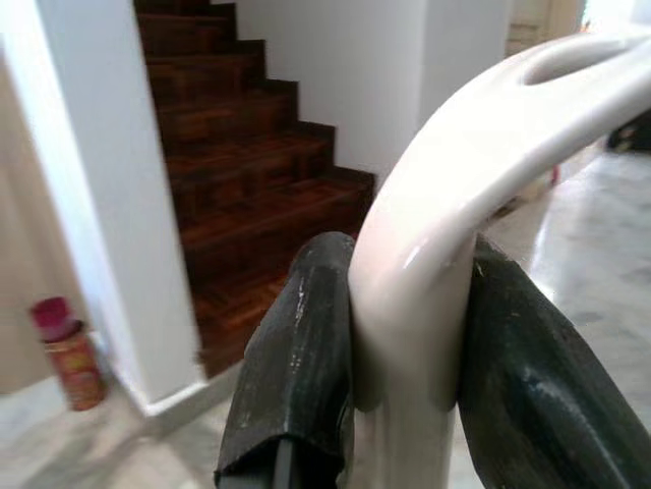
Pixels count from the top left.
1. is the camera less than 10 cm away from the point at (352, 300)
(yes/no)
yes
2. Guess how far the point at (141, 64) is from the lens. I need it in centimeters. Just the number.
77.2
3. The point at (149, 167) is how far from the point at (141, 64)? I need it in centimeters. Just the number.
19.1
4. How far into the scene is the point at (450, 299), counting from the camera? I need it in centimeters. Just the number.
6.2
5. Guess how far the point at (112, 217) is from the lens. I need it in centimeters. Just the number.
79.8
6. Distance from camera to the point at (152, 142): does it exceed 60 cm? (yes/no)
yes
